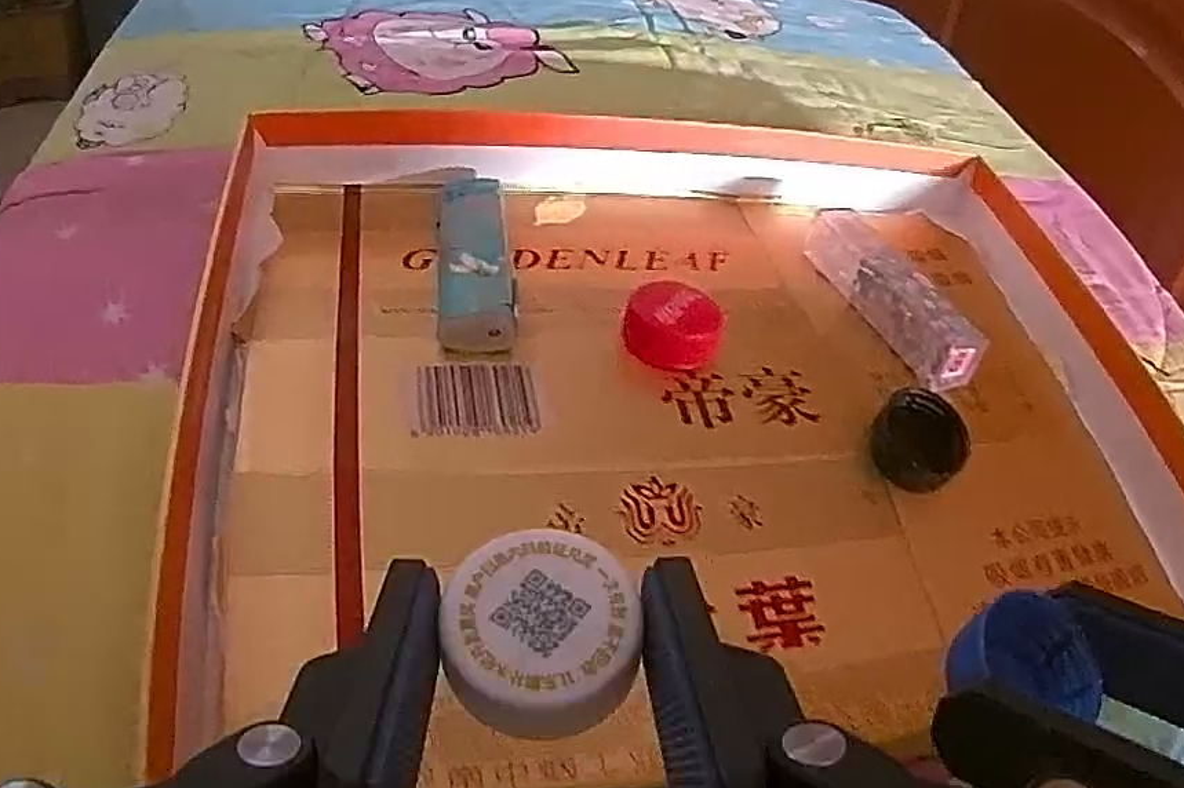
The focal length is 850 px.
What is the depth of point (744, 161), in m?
0.316
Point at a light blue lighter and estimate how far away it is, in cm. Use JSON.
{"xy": [474, 285], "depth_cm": 24.4}
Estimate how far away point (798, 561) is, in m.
0.209
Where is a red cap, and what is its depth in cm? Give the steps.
Pixel: (671, 323)
Edges: (622, 311), (721, 344)
Apparent span = sqrt((721 - 622)**2 + (344 - 311)**2) = 104 px
Real span ~ 3.1 cm
Distance = focal length * real span / apparent span = 850 * 3.1 / 104 = 25.3 cm
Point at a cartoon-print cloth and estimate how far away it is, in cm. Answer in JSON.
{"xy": [3, 506], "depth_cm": 18.4}
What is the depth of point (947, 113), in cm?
44.7
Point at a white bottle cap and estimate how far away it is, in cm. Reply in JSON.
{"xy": [541, 637], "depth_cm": 11.3}
